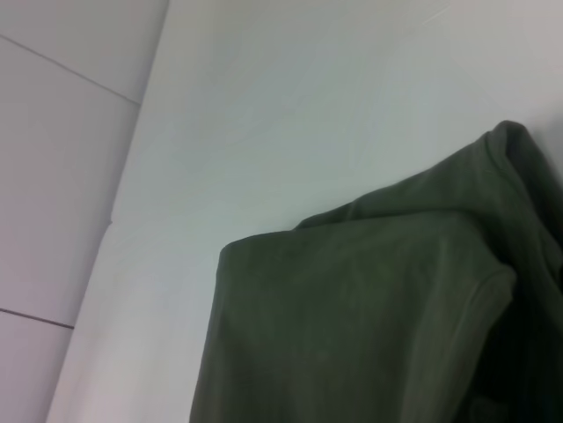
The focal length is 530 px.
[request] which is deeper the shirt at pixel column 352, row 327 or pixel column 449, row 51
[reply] The more distant is pixel column 449, row 51.
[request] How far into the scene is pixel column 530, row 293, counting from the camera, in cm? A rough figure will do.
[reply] The camera is 21 centimetres from pixel column 530, row 293.
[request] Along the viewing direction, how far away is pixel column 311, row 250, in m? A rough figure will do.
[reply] Roughly 0.29 metres.
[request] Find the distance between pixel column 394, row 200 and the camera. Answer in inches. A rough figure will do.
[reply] About 12 inches from the camera.
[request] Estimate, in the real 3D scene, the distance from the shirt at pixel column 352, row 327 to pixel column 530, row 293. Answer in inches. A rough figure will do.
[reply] 3 inches
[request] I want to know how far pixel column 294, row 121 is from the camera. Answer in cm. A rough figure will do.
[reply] It's 45 centimetres away.
